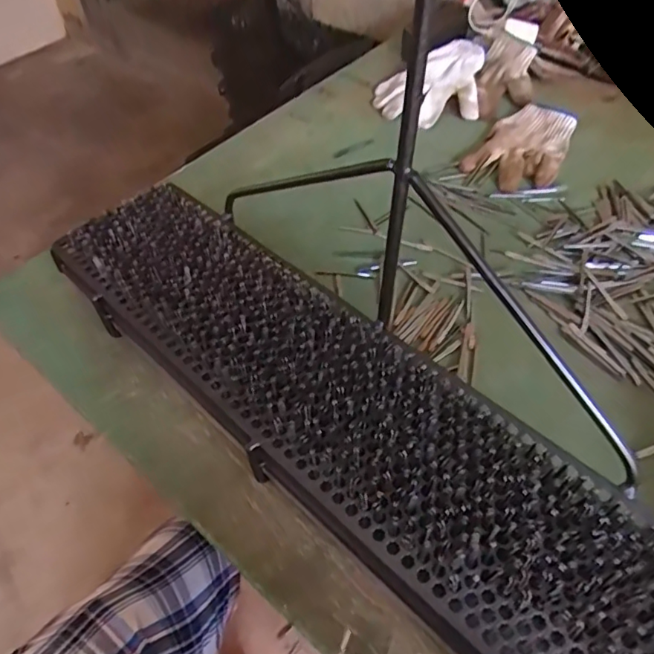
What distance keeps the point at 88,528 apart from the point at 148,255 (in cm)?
75.5

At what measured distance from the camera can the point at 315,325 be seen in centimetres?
42.8

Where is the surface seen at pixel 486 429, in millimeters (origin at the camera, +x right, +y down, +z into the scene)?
(112, 72, 369)

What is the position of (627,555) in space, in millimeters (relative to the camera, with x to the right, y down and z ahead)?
(180, 137, 314)

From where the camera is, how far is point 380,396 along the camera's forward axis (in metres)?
0.388

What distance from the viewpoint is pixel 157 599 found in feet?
1.610

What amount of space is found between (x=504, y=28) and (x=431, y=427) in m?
0.742

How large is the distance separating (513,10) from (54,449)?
4.073 ft

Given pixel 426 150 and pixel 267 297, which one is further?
pixel 426 150

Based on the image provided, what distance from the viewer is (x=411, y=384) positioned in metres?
0.393

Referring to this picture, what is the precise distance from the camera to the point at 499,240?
0.607m

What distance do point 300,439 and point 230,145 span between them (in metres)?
0.508

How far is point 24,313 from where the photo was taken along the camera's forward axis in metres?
0.544

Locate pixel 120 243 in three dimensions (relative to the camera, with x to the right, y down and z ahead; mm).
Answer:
(-195, -79, 497)

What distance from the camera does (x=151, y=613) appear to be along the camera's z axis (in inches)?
18.69

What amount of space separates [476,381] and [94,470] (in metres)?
0.921

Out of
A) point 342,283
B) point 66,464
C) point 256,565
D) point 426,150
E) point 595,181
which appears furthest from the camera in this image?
point 66,464

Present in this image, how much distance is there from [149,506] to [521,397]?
798 millimetres

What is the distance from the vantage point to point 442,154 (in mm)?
740

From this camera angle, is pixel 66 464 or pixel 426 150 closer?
pixel 426 150

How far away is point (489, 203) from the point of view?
0.648 metres

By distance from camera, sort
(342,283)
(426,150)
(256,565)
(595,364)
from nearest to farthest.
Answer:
(256,565) < (595,364) < (342,283) < (426,150)
